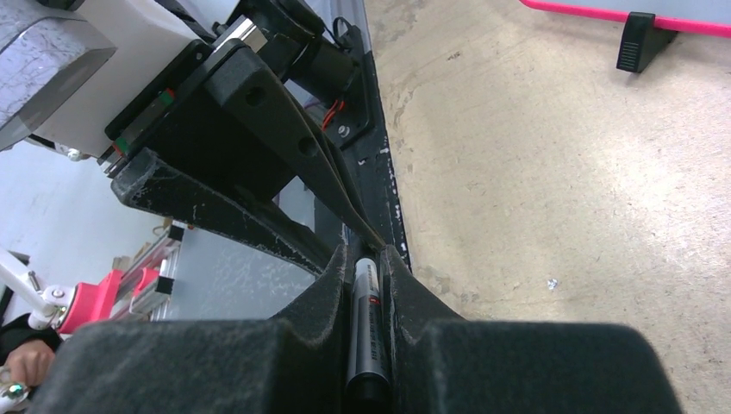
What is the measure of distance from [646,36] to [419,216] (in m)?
0.185

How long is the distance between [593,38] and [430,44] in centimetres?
16.9

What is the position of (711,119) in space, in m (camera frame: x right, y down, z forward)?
(0.174, -0.048, 0.190)

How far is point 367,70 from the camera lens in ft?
1.472

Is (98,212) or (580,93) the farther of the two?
(98,212)

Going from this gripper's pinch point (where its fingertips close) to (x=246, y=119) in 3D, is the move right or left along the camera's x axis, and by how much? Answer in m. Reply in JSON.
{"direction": "left", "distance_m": 0.045}

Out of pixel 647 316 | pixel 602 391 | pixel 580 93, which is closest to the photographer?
pixel 602 391

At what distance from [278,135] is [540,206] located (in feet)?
0.566

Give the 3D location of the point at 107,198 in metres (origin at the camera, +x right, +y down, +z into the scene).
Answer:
(-1.827, -0.093, 2.551)

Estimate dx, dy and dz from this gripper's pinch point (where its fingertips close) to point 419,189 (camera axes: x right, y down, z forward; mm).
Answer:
(42, -46, 175)

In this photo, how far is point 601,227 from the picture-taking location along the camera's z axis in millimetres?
209

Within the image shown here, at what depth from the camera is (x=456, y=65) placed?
1.132 feet

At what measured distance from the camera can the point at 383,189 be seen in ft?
1.161

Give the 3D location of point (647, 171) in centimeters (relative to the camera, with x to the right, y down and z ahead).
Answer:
(15.0, -2.2, 20.2)

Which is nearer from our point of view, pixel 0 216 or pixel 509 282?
pixel 509 282

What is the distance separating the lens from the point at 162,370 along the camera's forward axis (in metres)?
0.031

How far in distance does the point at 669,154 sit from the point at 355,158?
0.273 meters

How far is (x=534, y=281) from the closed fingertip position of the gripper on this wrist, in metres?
0.127

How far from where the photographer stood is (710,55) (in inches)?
7.90

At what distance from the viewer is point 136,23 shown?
120mm

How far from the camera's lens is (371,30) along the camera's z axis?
1.598ft

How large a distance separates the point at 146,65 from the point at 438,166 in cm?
23.0

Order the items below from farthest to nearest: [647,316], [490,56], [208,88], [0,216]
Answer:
1. [0,216]
2. [490,56]
3. [647,316]
4. [208,88]

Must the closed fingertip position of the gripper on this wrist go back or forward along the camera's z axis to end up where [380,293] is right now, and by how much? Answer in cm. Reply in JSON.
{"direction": "back", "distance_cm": 3.4}

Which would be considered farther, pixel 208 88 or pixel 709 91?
pixel 709 91

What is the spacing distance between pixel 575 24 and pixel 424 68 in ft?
0.476

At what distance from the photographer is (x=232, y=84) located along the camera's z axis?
0.432 feet
